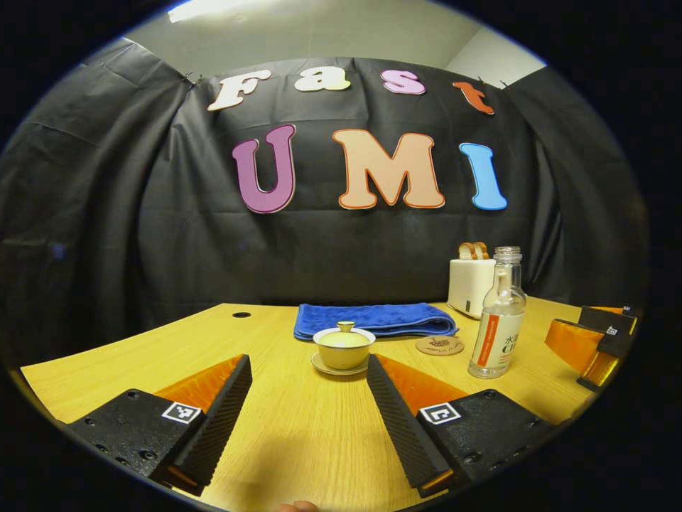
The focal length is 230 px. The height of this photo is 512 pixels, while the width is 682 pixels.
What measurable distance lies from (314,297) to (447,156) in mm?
712

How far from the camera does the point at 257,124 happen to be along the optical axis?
2.174 feet

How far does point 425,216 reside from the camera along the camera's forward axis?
665mm

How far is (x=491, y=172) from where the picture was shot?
65.5 cm

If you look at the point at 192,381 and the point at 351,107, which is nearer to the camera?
the point at 192,381

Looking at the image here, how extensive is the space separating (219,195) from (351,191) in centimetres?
44.5

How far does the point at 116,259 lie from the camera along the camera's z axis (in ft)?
1.414

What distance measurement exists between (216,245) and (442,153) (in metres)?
0.860

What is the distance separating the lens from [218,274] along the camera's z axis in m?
0.684

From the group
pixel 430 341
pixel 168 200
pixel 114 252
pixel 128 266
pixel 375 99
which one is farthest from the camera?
pixel 375 99

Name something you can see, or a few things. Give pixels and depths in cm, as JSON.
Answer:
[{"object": "round coaster", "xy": [440, 345], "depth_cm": 33.9}, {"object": "small teacup", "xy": [344, 350], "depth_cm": 26.2}, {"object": "folded blue towel", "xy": [374, 319], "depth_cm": 44.2}]

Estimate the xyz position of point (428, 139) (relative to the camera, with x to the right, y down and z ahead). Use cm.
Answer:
(31.8, -45.1, 65.2)

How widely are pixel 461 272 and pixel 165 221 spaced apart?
92.3 cm

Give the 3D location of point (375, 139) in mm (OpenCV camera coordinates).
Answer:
(124, -423, 643)

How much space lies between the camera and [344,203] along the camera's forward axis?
0.655m

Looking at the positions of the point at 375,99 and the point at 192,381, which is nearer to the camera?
the point at 192,381

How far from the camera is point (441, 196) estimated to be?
26.04 inches

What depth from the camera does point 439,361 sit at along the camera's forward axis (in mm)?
285
